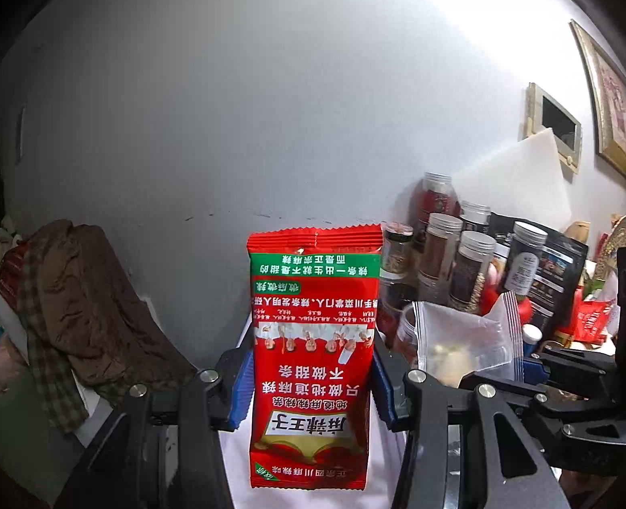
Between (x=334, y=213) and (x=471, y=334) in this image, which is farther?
(x=334, y=213)

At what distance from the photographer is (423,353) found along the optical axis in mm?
123

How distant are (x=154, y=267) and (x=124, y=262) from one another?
0.505 ft

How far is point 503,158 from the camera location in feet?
1.277

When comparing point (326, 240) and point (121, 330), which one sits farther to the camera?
point (121, 330)

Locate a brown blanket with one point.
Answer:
[82,298]

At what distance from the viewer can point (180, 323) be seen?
70.4cm

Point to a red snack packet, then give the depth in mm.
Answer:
[313, 354], 93 mm

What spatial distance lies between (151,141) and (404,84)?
0.610m

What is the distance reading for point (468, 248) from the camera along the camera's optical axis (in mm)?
317

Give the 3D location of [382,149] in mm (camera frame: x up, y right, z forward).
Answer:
(208, 138, 445)

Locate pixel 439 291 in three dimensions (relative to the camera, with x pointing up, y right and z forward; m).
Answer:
(-0.062, 0.217, 0.379)

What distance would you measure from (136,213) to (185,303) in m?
0.307

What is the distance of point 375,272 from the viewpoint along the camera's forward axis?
0.320ft

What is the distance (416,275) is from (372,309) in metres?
0.393

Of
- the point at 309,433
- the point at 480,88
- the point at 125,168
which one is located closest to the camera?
the point at 309,433

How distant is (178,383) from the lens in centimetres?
59.2

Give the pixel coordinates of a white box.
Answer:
(307, 499)

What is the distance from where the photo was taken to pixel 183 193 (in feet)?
1.755

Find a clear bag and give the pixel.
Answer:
(460, 338)

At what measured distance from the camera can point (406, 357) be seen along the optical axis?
0.337 m
